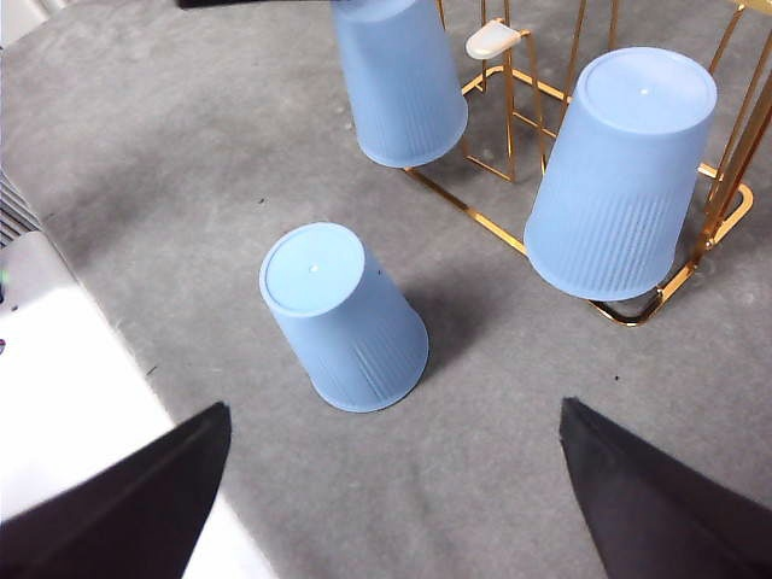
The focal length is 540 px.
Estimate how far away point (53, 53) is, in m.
0.65
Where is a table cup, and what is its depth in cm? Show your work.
Position in the image: (344, 319)
Endpoints: (290, 347), (396, 286)
Span in pixels = √((396 - 290)² + (347 - 286)²) = 122 px
Actual span ≈ 6.5 cm
Depth = focal length × actual span / span in pixels = 540 × 6.5 / 122 = 28.8 cm
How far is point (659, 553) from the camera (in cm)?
8.5
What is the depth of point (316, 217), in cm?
42.9
